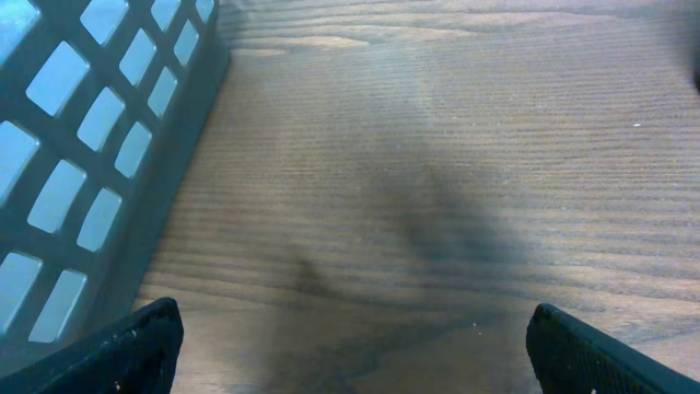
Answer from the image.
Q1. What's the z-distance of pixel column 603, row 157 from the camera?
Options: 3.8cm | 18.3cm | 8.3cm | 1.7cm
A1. 18.3cm

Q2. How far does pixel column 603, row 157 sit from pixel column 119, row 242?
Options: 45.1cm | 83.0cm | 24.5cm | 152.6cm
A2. 24.5cm

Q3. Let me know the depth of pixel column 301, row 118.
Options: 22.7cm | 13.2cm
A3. 22.7cm

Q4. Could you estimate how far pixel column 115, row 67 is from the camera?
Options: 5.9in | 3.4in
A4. 5.9in

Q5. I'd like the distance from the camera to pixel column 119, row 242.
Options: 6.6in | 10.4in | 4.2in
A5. 6.6in

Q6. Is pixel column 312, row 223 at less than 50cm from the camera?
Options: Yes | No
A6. Yes

